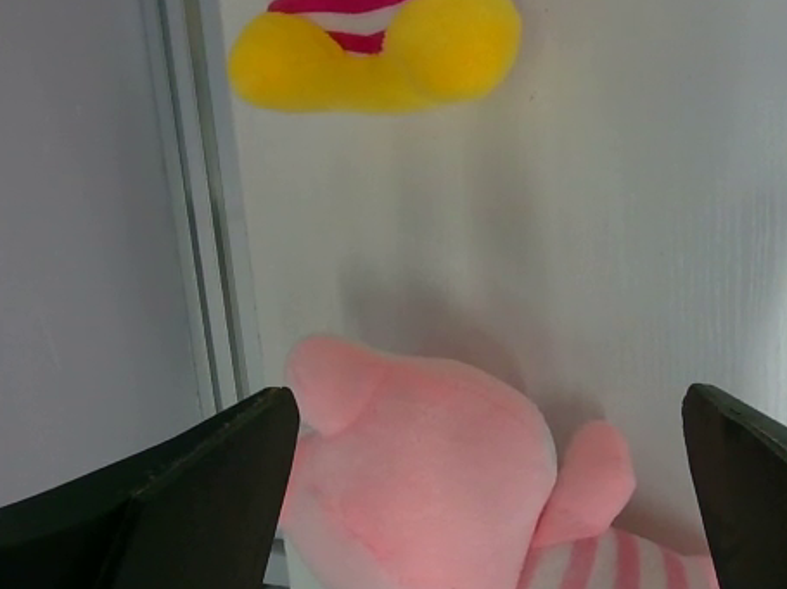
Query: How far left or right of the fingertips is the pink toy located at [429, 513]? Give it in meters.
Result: 0.018m left, roughly.
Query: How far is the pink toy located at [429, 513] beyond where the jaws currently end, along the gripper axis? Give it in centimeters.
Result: 1.0cm in the pointing direction.
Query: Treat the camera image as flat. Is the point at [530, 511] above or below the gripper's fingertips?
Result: In the camera image, the point at [530, 511] is below the gripper's fingertips.
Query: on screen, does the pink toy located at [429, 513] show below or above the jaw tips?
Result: The pink toy located at [429, 513] appears below the jaw tips in the photo.
